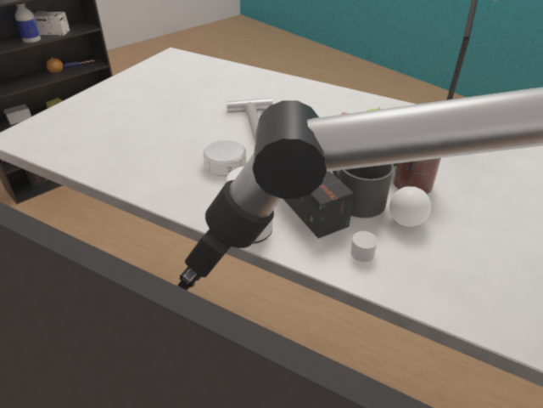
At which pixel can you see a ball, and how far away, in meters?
(410, 206), 0.745 meters

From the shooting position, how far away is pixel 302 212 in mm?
787

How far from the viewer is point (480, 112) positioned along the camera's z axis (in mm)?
388

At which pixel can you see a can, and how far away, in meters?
[224, 156], 0.892 meters

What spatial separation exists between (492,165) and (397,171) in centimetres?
23.1

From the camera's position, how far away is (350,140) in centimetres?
40.3

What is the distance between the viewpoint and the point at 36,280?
1.420 feet

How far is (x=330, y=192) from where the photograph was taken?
0.741 m

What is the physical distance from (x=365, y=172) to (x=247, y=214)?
1.488 ft

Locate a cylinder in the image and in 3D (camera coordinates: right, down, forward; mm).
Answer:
(363,246), at (141, 66, 707)

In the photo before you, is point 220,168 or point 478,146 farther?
point 220,168

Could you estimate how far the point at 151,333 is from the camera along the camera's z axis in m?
0.369

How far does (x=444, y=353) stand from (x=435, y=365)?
61 millimetres

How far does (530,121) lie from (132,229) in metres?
1.857

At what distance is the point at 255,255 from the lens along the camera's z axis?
737mm

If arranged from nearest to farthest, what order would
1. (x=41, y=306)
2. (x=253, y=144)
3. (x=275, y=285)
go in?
(x=41, y=306) → (x=253, y=144) → (x=275, y=285)

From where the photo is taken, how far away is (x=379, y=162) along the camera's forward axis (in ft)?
1.367

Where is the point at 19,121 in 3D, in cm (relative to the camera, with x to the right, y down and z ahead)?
(-113.5, -36.8, 207.0)

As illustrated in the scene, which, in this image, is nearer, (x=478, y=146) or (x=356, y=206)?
(x=478, y=146)

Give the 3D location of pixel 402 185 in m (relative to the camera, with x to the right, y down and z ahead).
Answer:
(0.242, -0.034, 0.850)
